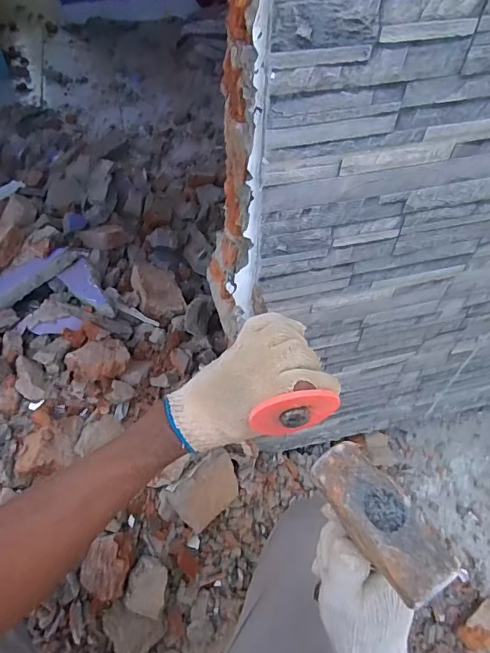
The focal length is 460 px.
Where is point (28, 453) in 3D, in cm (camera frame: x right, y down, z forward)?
(-31.8, 18.7, 67.6)

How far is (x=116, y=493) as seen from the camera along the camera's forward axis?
15.29 inches

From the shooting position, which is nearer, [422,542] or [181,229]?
[422,542]

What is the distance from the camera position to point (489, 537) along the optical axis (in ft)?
2.993

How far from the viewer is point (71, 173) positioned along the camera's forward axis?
1405 mm

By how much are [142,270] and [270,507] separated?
536mm

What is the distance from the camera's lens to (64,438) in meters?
0.705

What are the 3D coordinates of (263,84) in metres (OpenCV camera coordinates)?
(0.013, -0.179, 0.340)

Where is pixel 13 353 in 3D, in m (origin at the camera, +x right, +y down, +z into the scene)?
(-0.397, 0.046, 0.789)

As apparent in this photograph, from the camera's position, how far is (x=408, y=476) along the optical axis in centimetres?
98.1

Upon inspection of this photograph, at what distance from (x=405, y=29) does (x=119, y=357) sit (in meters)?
0.631

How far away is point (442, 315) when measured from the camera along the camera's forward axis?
65.8 centimetres

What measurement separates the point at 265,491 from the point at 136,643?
0.318m

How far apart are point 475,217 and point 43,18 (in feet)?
7.199

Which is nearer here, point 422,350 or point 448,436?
point 422,350

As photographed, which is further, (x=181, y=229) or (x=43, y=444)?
(x=181, y=229)

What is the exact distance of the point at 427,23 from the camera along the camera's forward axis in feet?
1.065

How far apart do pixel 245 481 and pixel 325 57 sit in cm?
69.2

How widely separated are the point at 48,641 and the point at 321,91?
783 mm

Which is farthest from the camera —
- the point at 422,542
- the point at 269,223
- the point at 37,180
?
the point at 37,180

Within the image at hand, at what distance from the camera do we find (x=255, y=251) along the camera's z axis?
47.6 centimetres

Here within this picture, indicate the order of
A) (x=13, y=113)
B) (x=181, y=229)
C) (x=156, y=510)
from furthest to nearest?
(x=13, y=113) > (x=181, y=229) > (x=156, y=510)

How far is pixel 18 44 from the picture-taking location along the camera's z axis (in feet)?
6.027
